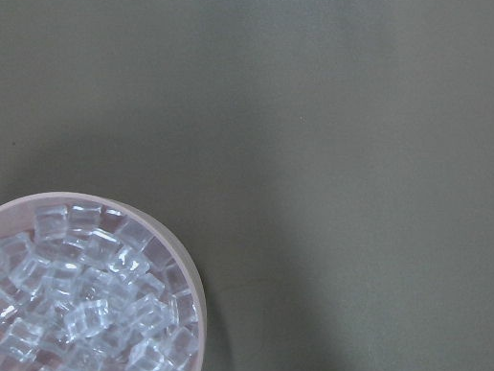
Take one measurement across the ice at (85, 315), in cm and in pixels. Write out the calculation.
Actual size ≈ 2.7 cm
Edges: (83, 302), (90, 336)
Apparent size = √((90 − 83)² + (336 − 302)²) = 35 px
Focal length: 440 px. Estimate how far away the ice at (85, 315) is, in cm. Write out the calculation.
Distance from the camera = focal length × actual size / apparent size = 440 × 2.7 / 35 = 33.9 cm
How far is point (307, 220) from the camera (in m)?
0.39
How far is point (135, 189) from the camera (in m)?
0.40
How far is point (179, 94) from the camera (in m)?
0.40
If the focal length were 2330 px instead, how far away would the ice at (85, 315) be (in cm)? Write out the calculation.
Distance from the camera = focal length × actual size / apparent size = 2330 × 2.7 / 35 = 179.7 cm
